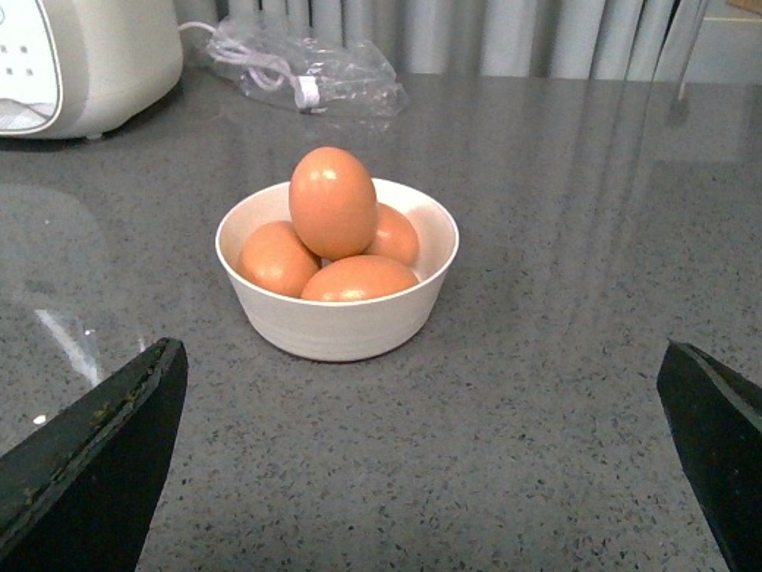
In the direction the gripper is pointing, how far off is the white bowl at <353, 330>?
Close to 121 millimetres.
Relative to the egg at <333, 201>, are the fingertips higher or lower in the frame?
The fingertips are lower in the frame.
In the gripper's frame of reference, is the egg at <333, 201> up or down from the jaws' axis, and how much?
Shift 52 millimetres down.
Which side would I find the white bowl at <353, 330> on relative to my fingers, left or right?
The answer is left.
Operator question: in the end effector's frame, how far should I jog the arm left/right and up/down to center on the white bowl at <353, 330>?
Go 14 millimetres left and 95 millimetres down.
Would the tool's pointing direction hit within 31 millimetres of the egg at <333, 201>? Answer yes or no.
No
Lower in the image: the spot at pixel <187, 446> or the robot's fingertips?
The spot at pixel <187, 446> is lower in the image.
